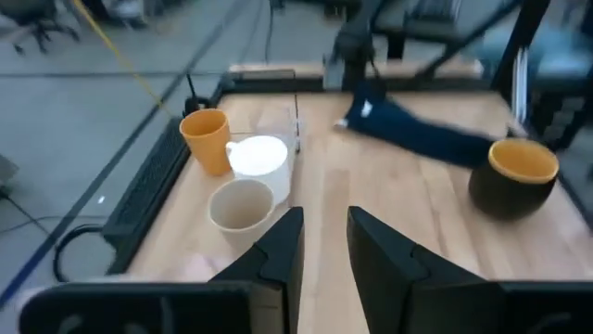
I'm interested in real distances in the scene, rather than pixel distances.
Straight-line distance, the spot at 325,284 to the spot at 140,16: 465 cm.
The spot at 140,16 and the spot at 44,269 differ in depth, and the closer of them is the spot at 44,269.
Along the camera's viewing axis, the spot at 45,51 is 358 cm out.
Between the spot at 325,284 and the spot at 51,159, the one that comes first in depth is the spot at 325,284.
The Euclidean distance from the spot at 44,269 to the spot at 33,61 measures 312 cm.
In camera coordinates, the spot at 33,61 has a depth of 336 cm.
